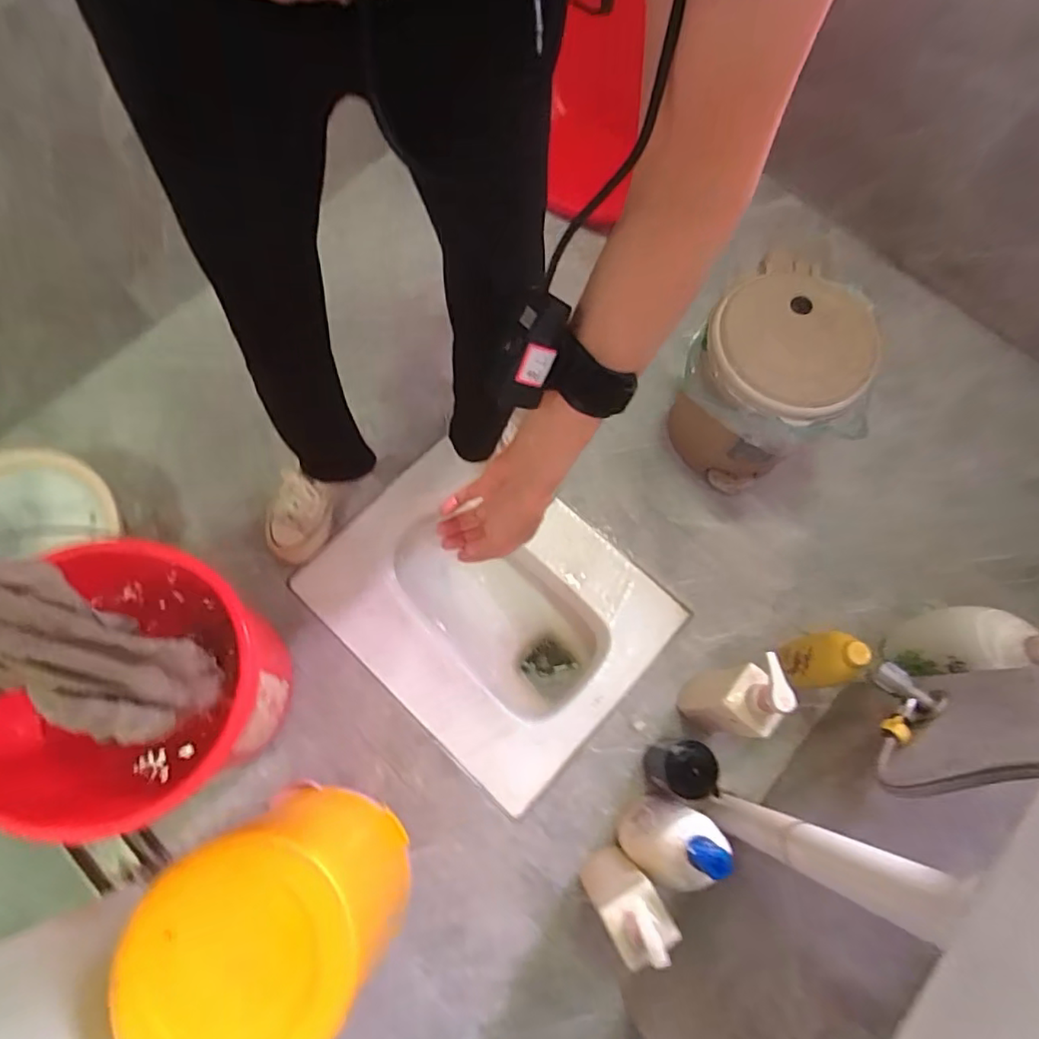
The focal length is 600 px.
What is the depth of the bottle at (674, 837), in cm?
74.2
